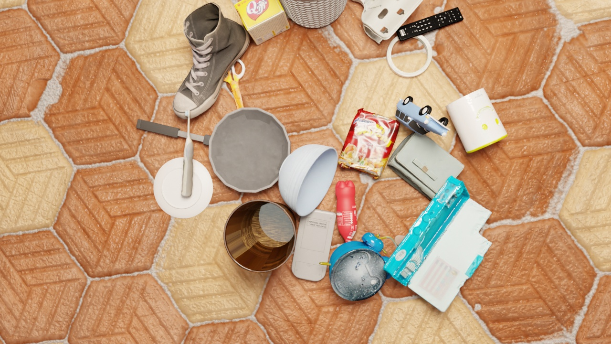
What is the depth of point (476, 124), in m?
0.831
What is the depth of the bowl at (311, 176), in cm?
88.0
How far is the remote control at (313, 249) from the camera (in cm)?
93.3
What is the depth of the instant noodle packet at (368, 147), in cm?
91.3
